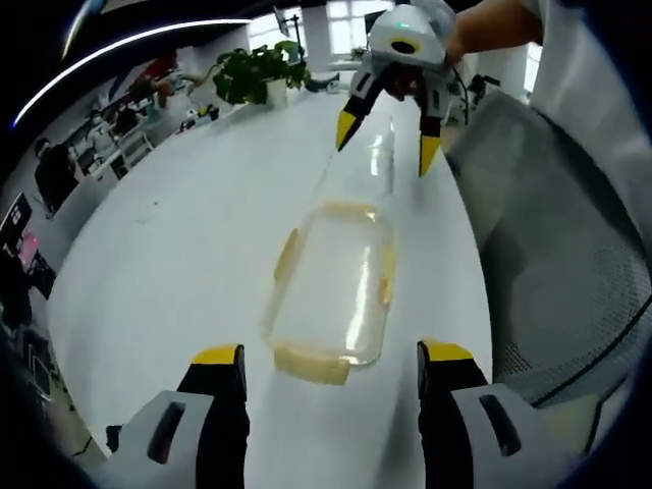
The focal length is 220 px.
distance camera to the tabletop at (183, 255) (centimetres):
26.3
point-to-point distance the surface at (261, 127)–the tabletop at (183, 255) (centimetres):
45.7
estimated 3D distance, the surface at (342, 350) to the surface at (450, 289) (centimetres):
12.5
camera-to-surface at (257, 209) distance (centimetres):
30.3
closest between the surface at (450, 289) and the surface at (261, 127):
surface at (450, 289)
the surface at (257, 209) to the surface at (219, 234) straight line (centimetres):
6.7
measured depth of the surface at (342, 350) (centimetres):
17.4
distance the surface at (211, 242) to the surface at (339, 336) (centimetres):
21.5
